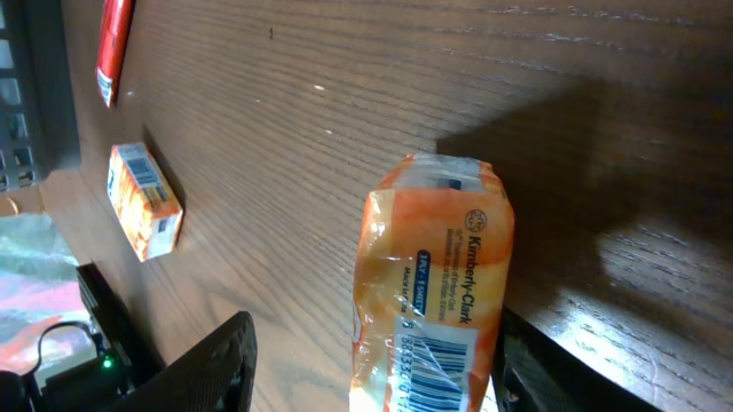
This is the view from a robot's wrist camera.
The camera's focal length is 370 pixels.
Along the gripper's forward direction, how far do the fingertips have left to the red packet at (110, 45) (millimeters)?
220 millimetres
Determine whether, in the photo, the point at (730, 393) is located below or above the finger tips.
below
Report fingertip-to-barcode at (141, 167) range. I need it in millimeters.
243 millimetres
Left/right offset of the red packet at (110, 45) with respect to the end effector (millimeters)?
left by 186 millimetres
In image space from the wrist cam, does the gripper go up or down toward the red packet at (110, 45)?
up
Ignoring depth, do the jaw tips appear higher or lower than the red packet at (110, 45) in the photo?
lower
